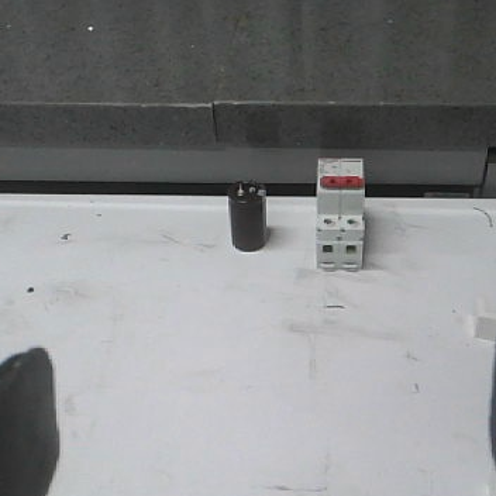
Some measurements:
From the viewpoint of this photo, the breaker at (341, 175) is 52.8 cm away.
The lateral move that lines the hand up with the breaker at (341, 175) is 5.2 cm to the right.
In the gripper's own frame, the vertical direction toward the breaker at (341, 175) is down.
